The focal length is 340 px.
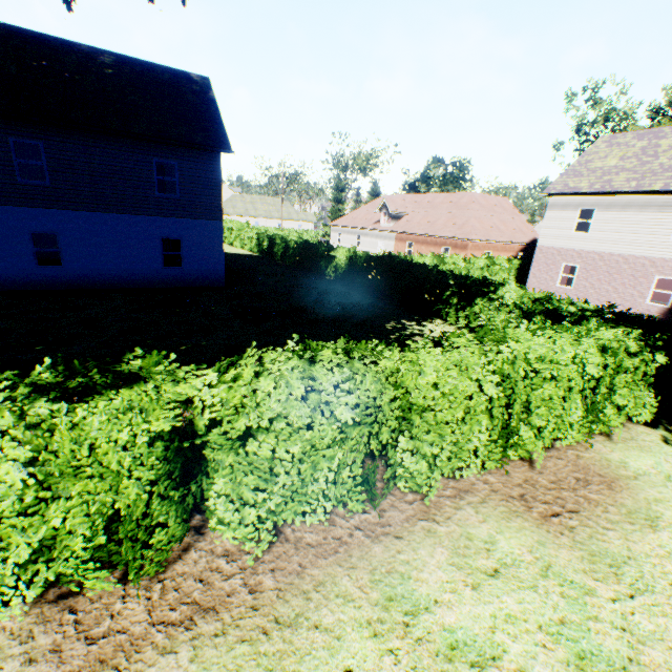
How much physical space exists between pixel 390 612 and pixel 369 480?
5.36 feet

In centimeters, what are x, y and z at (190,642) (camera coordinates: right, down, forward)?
(-142, 300, 329)

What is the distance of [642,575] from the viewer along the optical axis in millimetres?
4336

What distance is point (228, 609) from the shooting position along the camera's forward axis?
11.8 feet

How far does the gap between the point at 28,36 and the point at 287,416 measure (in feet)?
76.8

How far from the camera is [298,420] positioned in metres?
3.94

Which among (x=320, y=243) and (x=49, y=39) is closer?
(x=49, y=39)

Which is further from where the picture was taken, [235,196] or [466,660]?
[235,196]

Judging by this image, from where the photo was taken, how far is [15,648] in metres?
3.14

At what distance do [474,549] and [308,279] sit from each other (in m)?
20.4

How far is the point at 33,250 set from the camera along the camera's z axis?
1464 centimetres

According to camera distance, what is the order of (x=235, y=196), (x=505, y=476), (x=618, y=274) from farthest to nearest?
(x=235, y=196) → (x=618, y=274) → (x=505, y=476)

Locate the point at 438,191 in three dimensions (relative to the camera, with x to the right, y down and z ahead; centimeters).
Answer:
(1450, -2045, 4759)

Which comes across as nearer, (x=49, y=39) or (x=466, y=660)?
(x=466, y=660)

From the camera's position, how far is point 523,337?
6.28 m

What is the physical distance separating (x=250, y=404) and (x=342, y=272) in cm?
2065

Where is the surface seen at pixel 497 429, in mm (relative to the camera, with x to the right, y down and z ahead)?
(2586, 1508, 5391)

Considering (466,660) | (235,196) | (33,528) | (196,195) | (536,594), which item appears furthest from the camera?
(235,196)

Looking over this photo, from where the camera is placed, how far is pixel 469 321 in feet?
48.5

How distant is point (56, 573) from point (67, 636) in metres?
0.65

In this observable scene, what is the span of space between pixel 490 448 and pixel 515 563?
1.59 meters

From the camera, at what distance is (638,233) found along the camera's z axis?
19172 millimetres

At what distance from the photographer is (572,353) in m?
5.92
